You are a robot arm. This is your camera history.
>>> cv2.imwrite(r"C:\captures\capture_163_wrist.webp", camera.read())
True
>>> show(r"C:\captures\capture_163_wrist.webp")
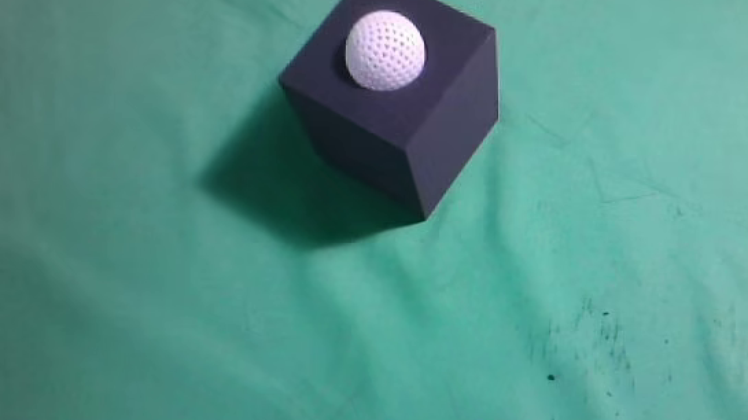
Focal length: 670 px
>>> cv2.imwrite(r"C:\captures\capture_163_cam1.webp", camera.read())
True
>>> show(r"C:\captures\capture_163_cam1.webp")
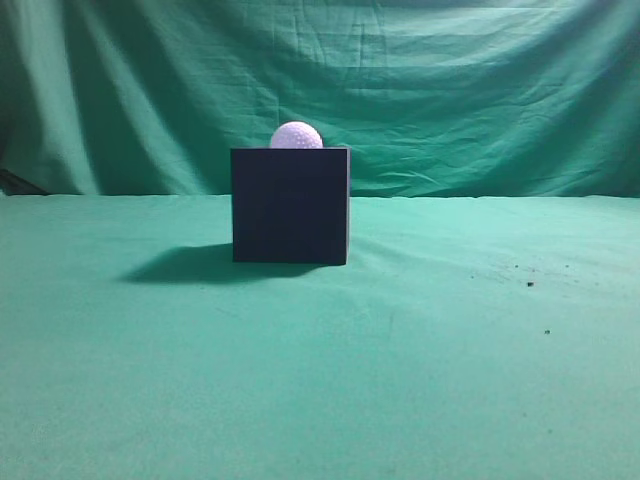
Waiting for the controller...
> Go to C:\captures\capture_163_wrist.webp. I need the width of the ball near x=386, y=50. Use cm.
About 4 cm.
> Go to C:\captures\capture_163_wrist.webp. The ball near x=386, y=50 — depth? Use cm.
About 33 cm.
